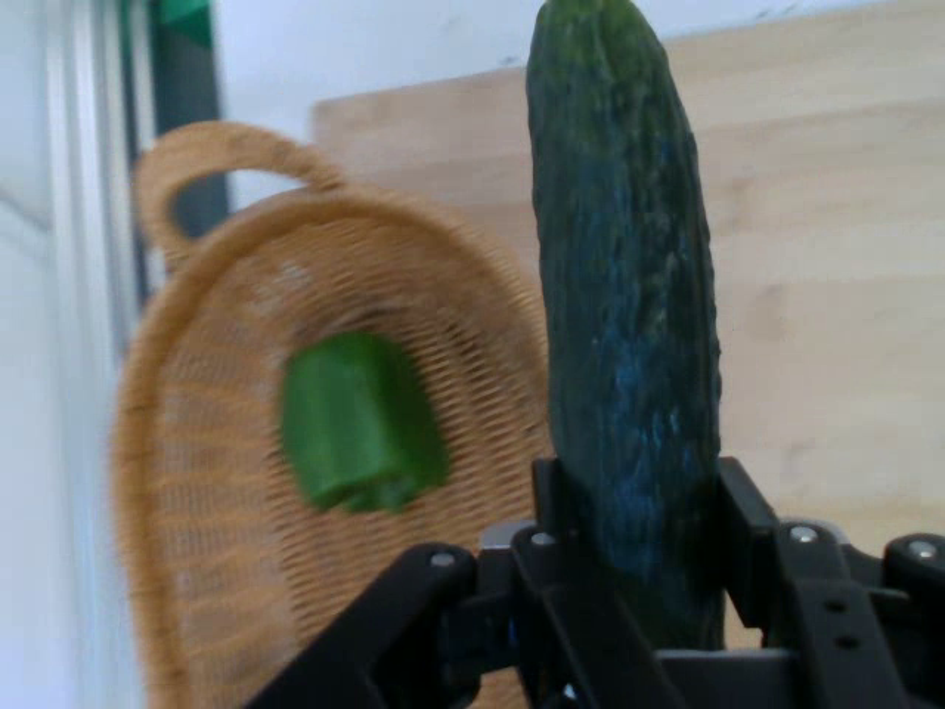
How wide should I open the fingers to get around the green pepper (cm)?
7.2
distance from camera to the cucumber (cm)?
15.2
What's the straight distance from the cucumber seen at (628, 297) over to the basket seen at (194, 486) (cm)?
38.9
